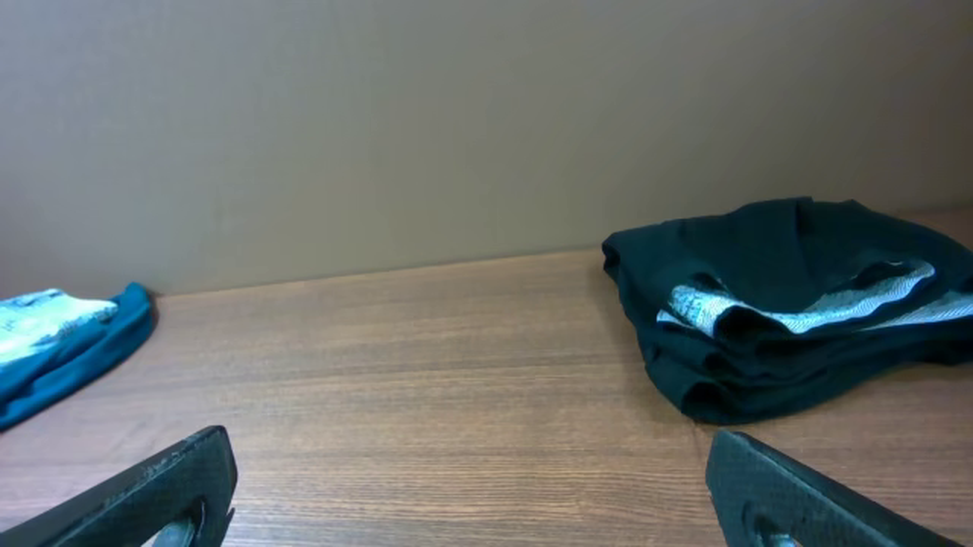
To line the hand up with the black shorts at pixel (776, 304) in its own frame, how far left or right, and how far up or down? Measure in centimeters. 22.9 centimeters to the right / 11.2 centimeters down
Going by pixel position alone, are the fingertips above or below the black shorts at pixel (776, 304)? below
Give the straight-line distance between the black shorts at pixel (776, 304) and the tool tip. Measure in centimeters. 37.0 centimeters
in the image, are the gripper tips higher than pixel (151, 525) yes
